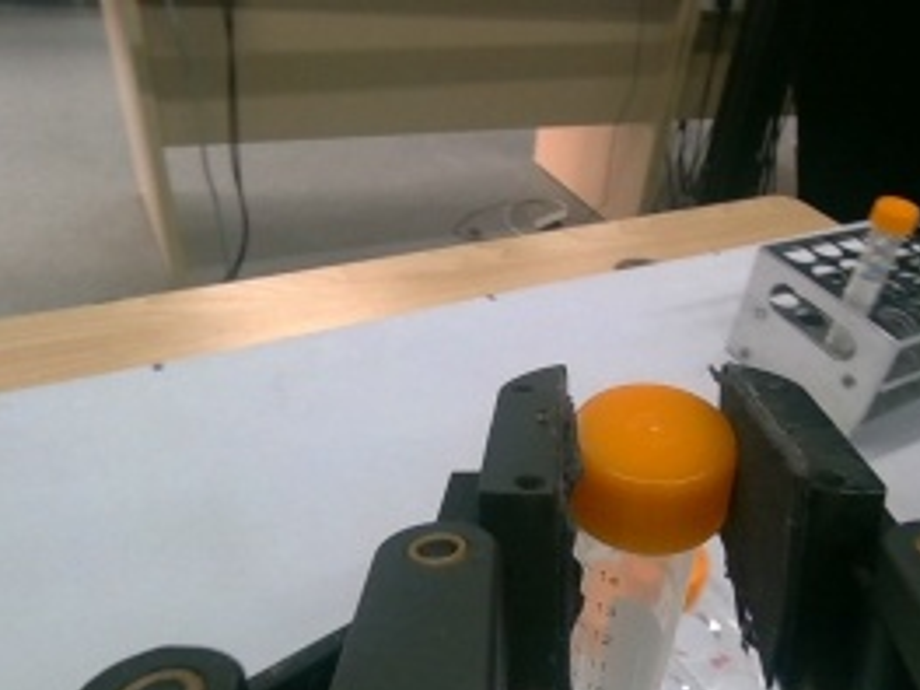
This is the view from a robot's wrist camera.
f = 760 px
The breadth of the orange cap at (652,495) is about 19mm.
